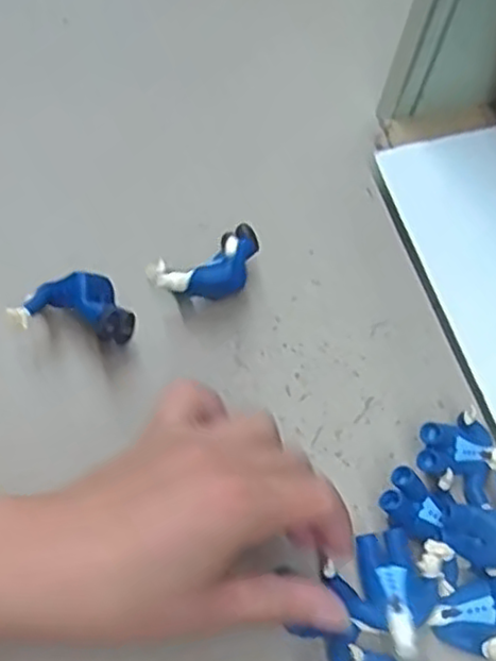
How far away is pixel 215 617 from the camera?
265 mm

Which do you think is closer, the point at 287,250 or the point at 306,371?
the point at 306,371

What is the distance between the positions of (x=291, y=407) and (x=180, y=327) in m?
0.074

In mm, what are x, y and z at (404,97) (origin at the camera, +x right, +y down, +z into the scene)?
(91, -134, 452)

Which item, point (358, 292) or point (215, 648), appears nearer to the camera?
point (215, 648)

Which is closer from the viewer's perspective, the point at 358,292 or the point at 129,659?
the point at 129,659

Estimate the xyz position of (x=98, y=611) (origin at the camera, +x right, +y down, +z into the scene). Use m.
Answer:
(-0.053, 0.099, 0.248)

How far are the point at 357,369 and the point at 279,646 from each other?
14.8cm

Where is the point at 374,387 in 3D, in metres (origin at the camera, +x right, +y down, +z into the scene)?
(0.065, 0.030, 0.384)

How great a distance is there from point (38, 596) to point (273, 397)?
0.165 metres

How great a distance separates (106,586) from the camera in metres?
0.246

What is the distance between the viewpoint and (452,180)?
44.4 centimetres

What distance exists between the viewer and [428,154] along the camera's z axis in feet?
1.468

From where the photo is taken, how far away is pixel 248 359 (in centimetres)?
38.3

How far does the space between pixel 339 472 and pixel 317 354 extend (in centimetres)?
6.6

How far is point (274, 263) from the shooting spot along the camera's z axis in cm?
41.8

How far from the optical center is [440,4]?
0.403m

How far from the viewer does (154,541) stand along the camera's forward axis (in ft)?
0.822

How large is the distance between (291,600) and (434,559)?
73 millimetres

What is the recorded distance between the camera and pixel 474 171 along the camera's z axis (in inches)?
17.72

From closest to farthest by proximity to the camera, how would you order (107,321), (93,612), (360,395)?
(93,612), (107,321), (360,395)

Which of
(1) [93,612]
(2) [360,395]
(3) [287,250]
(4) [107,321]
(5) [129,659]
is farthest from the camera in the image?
(3) [287,250]
